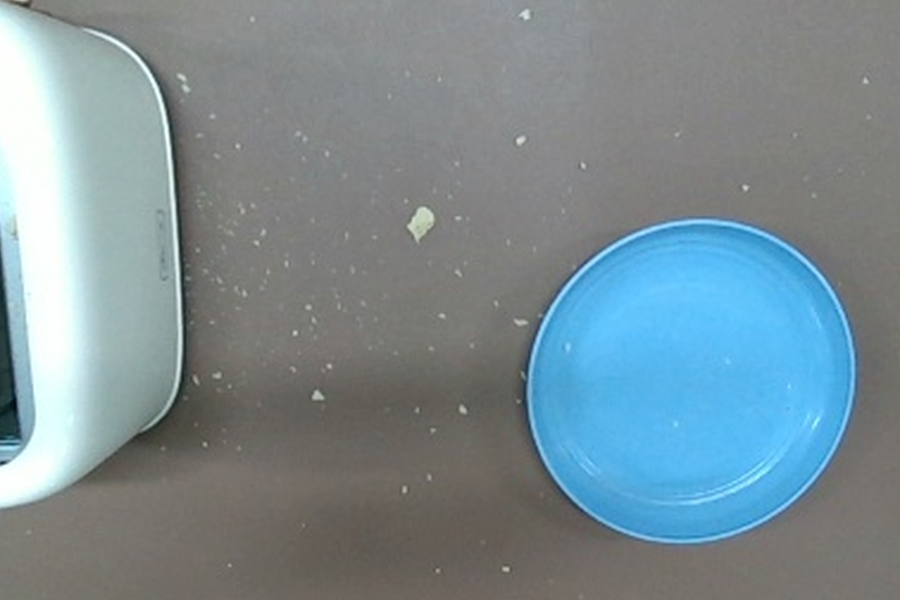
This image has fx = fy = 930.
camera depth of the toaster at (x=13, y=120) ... 0.375 m
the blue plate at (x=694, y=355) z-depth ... 0.570 m
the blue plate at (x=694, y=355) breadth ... 0.198 m
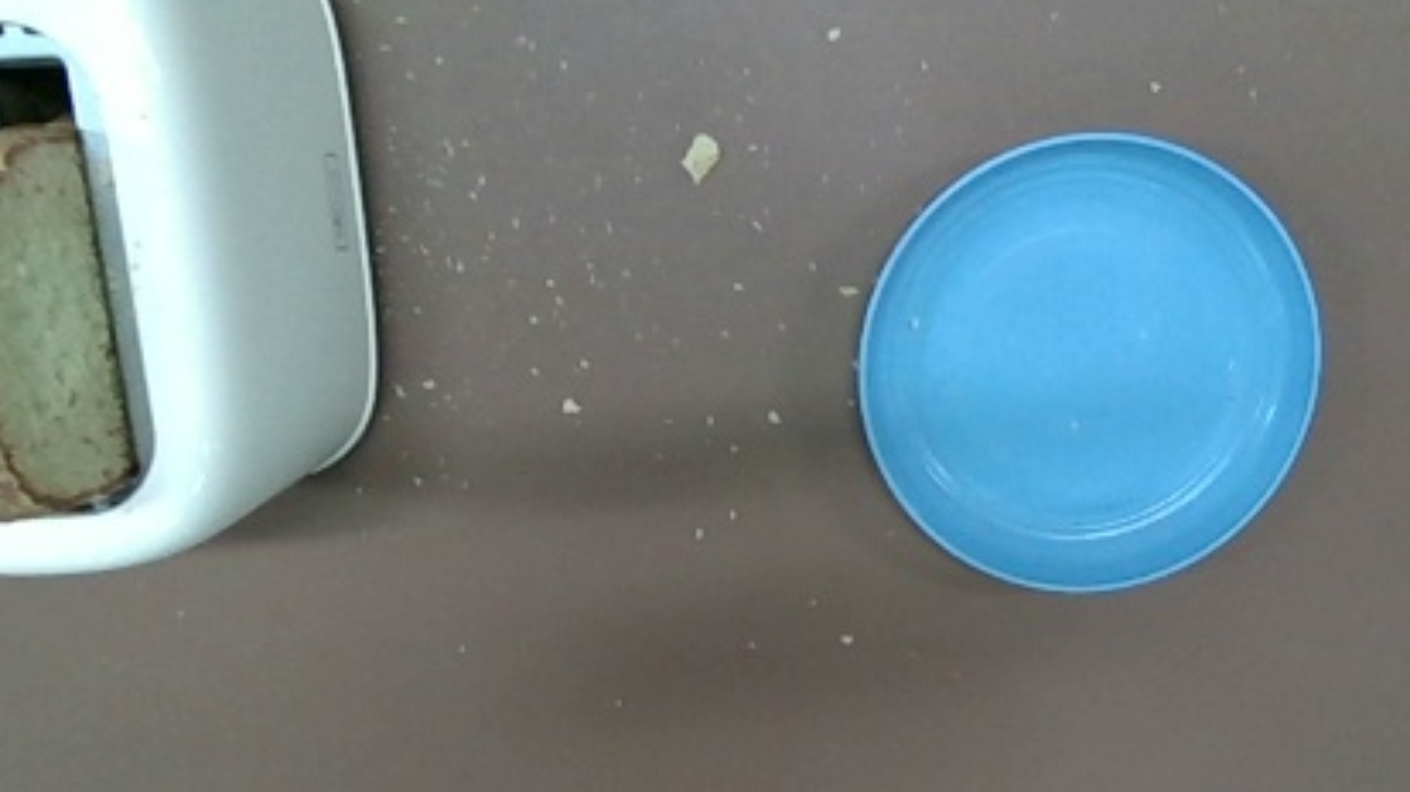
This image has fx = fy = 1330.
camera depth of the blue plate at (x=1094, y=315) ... 0.579 m
